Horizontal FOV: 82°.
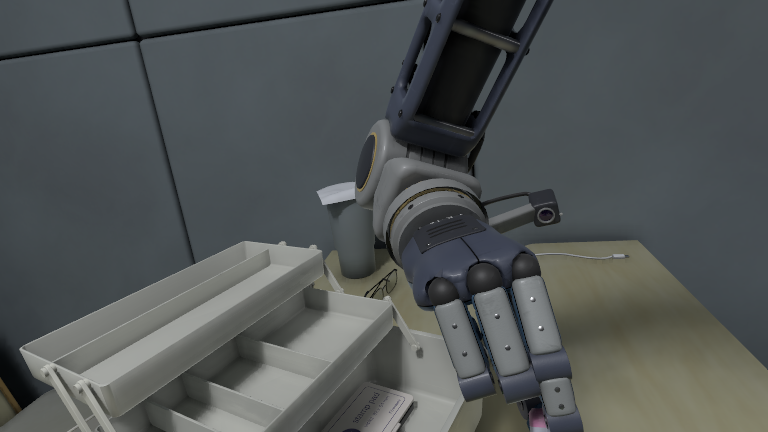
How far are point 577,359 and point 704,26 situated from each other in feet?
2.041

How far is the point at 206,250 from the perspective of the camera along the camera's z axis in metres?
1.068

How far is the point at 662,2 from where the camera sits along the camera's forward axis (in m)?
0.749

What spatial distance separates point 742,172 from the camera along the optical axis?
0.808 m

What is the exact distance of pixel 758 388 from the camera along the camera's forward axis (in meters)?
0.466

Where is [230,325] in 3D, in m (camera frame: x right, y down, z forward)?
(-0.137, 0.098, 0.393)

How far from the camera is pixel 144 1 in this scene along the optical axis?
0.905 m

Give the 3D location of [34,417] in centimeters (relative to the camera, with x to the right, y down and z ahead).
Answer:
(-87.5, 50.5, 110.1)

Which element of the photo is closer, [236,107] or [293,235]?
[236,107]

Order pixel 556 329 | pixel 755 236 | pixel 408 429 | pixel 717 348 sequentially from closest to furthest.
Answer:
pixel 556 329, pixel 408 429, pixel 717 348, pixel 755 236

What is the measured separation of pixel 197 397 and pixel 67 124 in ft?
3.054

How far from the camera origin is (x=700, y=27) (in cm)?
75.0

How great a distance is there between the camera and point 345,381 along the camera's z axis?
0.495 m

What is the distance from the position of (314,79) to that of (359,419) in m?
0.665

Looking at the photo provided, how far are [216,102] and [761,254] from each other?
1137mm

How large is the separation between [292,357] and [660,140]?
771 millimetres

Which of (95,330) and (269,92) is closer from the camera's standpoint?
(95,330)

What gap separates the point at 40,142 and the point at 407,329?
1.069m

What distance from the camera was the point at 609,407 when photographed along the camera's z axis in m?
0.463

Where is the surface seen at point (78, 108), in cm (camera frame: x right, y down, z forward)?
(-70.1, -24.7, 100.9)

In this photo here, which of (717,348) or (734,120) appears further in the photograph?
(734,120)

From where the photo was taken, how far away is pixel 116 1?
91.6cm

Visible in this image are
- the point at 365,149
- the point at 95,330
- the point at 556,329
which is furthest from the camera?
the point at 95,330
